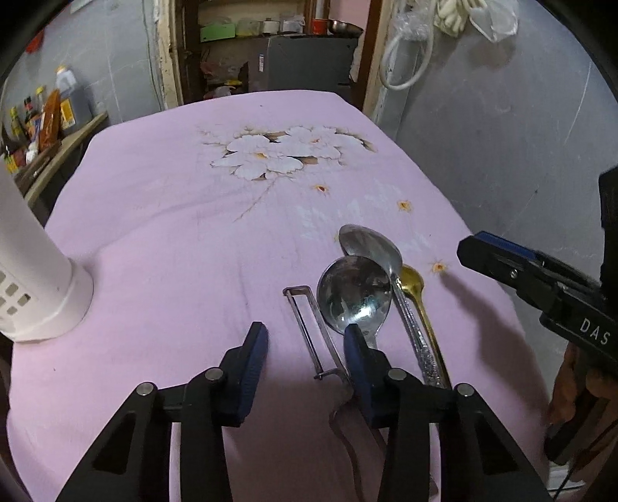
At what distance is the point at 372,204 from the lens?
18.4 centimetres

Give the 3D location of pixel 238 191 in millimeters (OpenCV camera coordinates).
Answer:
(-57, -66, 188)

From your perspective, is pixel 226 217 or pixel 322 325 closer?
pixel 322 325

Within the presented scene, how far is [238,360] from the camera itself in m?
0.089

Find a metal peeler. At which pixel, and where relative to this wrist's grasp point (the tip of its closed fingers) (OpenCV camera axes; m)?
(309, 328), offset (0.002, -0.003, -0.003)

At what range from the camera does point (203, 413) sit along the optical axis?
2.31 inches

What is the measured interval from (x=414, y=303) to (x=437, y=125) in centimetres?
77.7

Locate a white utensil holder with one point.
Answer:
[35, 278]

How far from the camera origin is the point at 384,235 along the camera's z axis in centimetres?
16.8

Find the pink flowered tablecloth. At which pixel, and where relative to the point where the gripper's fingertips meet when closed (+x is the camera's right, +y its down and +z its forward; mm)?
(174, 231), offset (-99, -64, 29)

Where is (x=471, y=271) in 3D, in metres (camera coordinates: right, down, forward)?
(0.133, 0.002, 0.157)

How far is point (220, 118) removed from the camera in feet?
0.935

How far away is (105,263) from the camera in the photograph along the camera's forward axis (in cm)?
14.2

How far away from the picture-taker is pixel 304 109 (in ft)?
1.013

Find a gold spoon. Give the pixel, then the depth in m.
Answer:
[413, 282], 0.145 m

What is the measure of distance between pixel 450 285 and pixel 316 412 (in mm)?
124

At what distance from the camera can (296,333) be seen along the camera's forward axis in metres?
0.125

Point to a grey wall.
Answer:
[503, 134]

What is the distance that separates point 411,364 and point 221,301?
0.379ft

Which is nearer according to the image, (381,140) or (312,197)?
(312,197)
